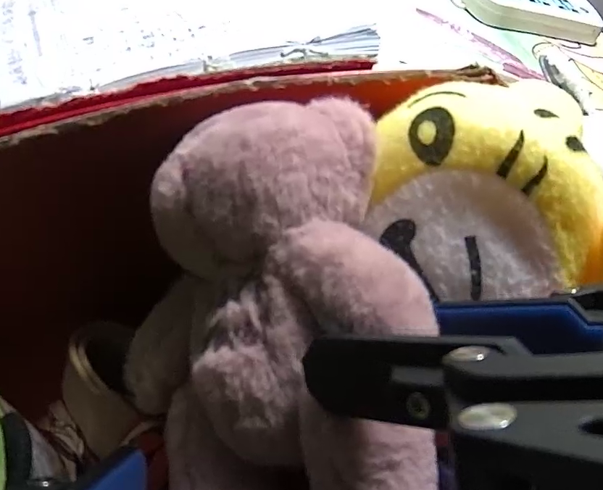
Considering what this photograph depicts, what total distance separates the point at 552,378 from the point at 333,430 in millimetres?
63

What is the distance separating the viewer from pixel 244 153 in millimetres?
141

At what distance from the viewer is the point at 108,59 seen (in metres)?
0.341

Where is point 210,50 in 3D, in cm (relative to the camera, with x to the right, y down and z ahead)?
(-6.3, -13.9, 36.1)

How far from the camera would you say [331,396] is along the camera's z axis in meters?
0.107

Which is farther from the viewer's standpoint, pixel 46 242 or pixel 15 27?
pixel 15 27

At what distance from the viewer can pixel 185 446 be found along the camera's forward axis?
5.56 inches

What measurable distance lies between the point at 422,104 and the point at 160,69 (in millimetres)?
235

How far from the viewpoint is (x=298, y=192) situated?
0.457ft

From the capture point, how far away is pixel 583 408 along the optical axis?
57 mm

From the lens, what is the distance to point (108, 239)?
19.3 cm

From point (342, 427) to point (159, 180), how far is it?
8.5 centimetres

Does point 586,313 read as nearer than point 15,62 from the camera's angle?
Yes

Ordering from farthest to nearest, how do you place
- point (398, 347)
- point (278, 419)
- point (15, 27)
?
point (15, 27)
point (278, 419)
point (398, 347)

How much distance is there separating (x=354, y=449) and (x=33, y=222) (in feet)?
0.430

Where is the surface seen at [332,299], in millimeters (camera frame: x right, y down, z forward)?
(7, 13, 128)

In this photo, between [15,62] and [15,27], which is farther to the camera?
[15,27]

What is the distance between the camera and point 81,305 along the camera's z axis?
8.28 inches

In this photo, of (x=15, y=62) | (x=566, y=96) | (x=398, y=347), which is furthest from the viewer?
(x=15, y=62)

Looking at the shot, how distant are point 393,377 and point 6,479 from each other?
12.4 cm

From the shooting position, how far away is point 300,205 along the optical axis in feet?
0.456

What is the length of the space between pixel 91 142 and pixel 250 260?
6.7 cm

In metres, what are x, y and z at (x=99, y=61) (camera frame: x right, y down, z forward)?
(-0.136, -0.129, 0.338)
